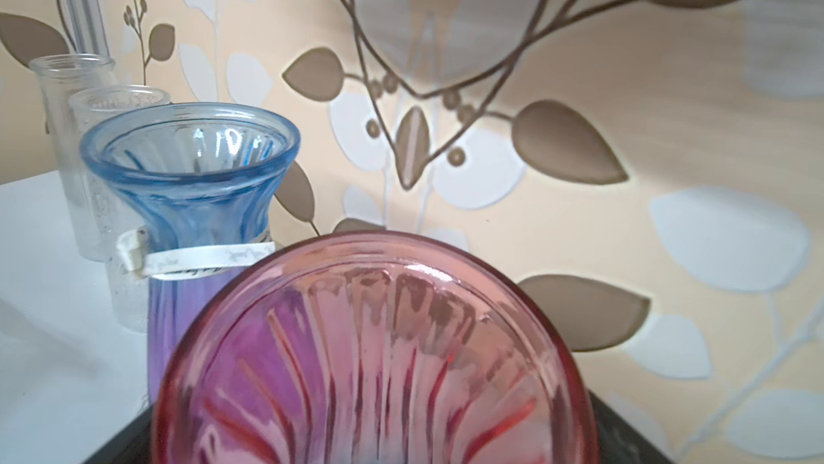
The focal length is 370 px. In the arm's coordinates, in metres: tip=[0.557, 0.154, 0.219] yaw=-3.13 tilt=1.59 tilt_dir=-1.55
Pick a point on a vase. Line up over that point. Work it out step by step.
Vase: at (198, 191)
Spot straight below the gripper: below the picture
Offset right in the picture ≈ -0.077 m
Offset up in the picture ≈ 0.084 m
Picture right, in the arm's axes = (cos(yaw), sin(yaw)) = (cos(-3.13), sin(-3.13)) = (-1.000, -0.012)
Picture up, in the arm's axes = (-sin(yaw), cos(yaw)) = (0.012, -1.000)
Move = offset right * picture right + offset up * picture up = -0.077 * (-1.000, -0.012) + 0.084 * (0.012, -1.000) = (0.078, -0.083) m
Goal = tip + move = (0.557, 0.154) + (0.078, -0.083) = (0.635, 0.071) m
Length of the move = sqrt(0.078^2 + (-0.083)^2) = 0.114 m
Lined up before the move (within 0.02 m)? 0.114 >= 0.02, so no
